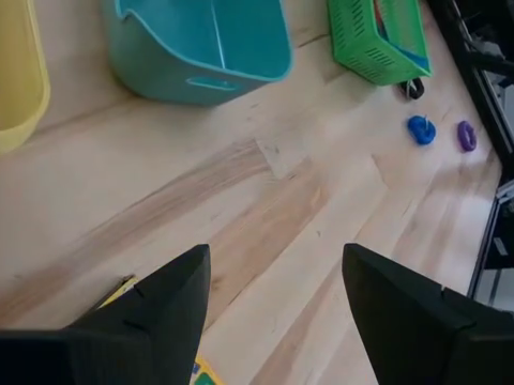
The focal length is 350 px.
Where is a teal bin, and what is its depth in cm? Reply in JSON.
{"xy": [208, 43], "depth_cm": 25.2}
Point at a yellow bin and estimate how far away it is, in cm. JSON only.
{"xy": [8, 98], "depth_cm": 13.5}
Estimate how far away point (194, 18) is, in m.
0.25
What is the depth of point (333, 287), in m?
0.28
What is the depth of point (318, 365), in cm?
25.2
